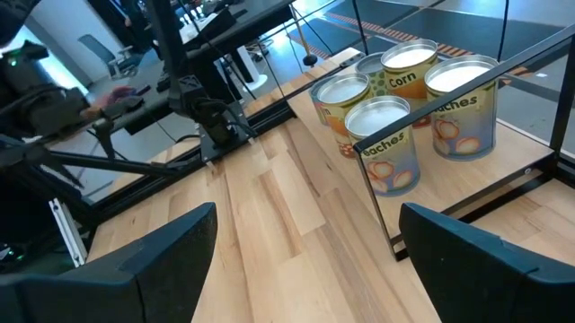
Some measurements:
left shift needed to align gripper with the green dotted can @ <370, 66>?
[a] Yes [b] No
b
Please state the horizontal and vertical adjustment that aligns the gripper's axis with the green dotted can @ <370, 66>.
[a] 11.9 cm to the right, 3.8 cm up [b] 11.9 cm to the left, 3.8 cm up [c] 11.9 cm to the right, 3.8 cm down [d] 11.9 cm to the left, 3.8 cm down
a
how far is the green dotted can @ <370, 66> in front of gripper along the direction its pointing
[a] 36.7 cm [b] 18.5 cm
a
